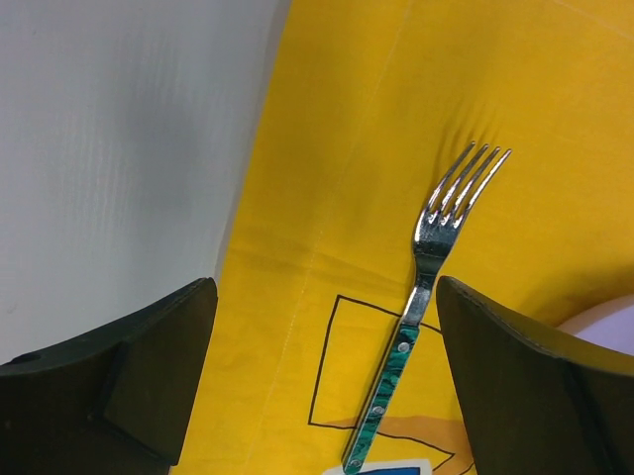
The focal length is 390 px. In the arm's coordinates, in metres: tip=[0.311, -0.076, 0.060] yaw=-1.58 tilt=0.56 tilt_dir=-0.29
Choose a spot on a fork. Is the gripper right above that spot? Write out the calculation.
Fork: at (446, 212)
Spot straight below the gripper: (310, 249)
Offset right in the image ≈ 0.068 m
Offset up in the image ≈ 0.016 m
Image right, in the arm's axes = (cos(yaw), sin(yaw)) = (cos(-1.58), sin(-1.58)) = (-0.009, -1.000)
Image up, in the arm's axes = (-sin(yaw), cos(yaw)) = (1.000, -0.009)
Move = offset right × image right + offset up × image up = 0.068 × (-0.009, -1.000) + 0.016 × (1.000, -0.009) = (0.015, -0.068) m
Goal = tip + move = (0.311, -0.076) + (0.015, -0.068) = (0.326, -0.144) m
Length of the move = √(0.015² + (-0.068)²) = 0.070 m
Lined up (within 0.02 m)? 0.070 ≥ 0.02, so no
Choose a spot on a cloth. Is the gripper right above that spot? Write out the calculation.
Cloth: at (383, 86)
Spot straight below the gripper: (310, 249)
Offset right in the image ≈ 0.033 m
Offset up in the image ≈ 0.074 m
Image right, in the arm's axes = (cos(yaw), sin(yaw)) = (cos(-1.58), sin(-1.58)) = (-0.009, -1.000)
Image up, in the arm's axes = (-sin(yaw), cos(yaw)) = (1.000, -0.009)
Move = offset right × image right + offset up × image up = 0.033 × (-0.009, -1.000) + 0.074 × (1.000, -0.009) = (0.074, -0.034) m
Goal = tip + move = (0.311, -0.076) + (0.074, -0.034) = (0.385, -0.110) m
Length of the move = √(0.074² + (-0.034)²) = 0.081 m
Lined up (within 0.02 m)? 0.081 ≥ 0.02, so no
